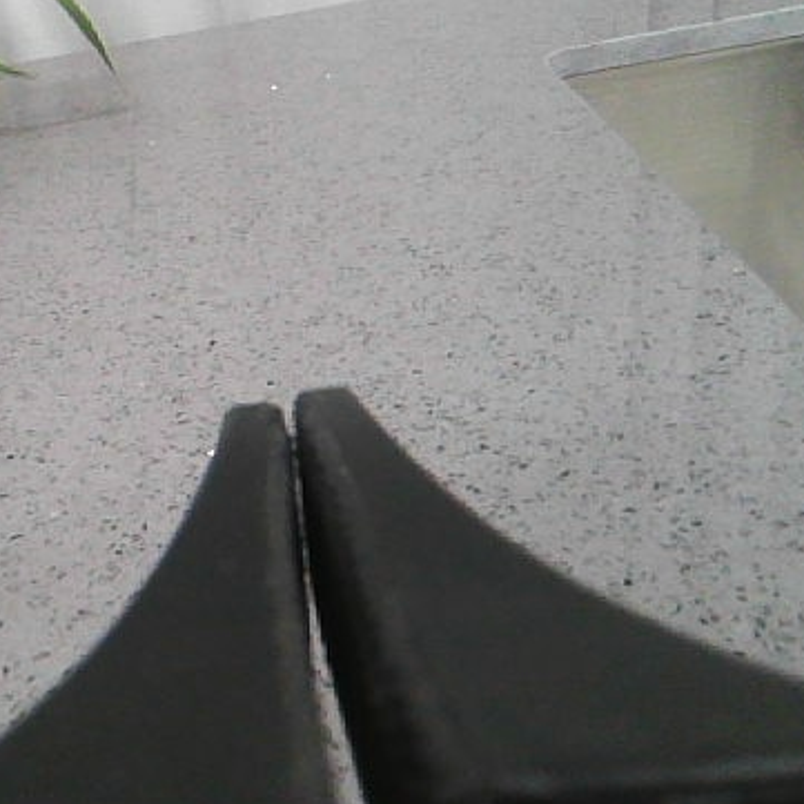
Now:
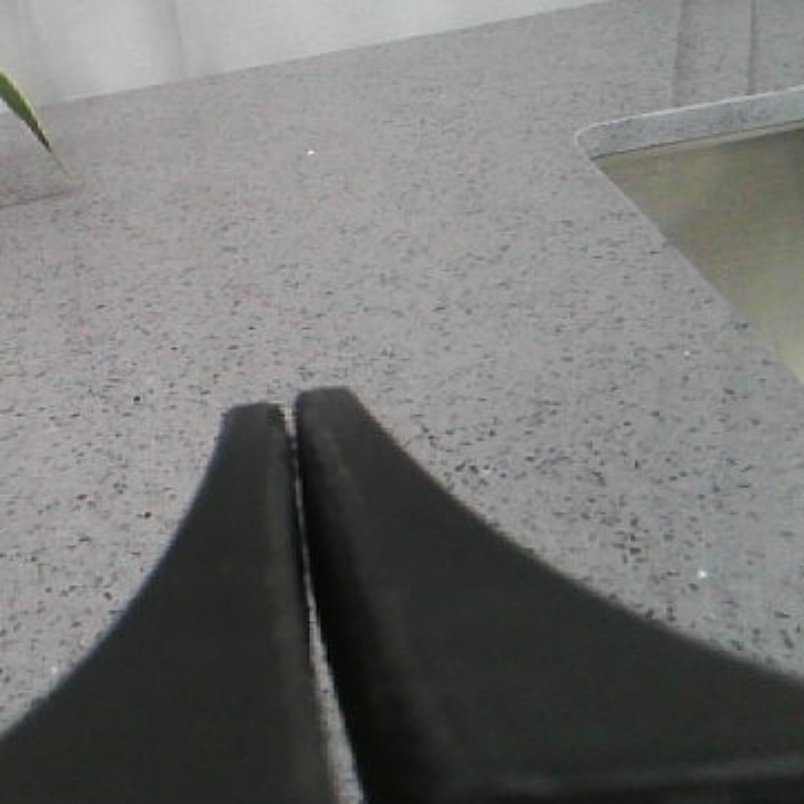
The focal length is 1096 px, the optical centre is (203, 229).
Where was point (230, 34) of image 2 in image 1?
out of view
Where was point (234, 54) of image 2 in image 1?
[265, 3]
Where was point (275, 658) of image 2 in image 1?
on the gripper
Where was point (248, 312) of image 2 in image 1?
[276, 185]
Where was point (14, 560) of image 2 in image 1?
[106, 332]
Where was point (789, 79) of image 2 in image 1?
[729, 12]
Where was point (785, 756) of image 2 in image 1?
on the gripper
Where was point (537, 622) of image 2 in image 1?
on the gripper
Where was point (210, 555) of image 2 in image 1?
on the gripper
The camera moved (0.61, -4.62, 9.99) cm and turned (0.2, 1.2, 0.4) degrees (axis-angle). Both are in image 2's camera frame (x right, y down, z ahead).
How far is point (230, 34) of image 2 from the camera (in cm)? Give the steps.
Match in image 1: out of view, so can't triangulate
Estimated depth: about 61.7 cm
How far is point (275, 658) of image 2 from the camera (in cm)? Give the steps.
Match in image 1: it moves with the camera, so can't triangulate
Estimated depth: about 6.5 cm
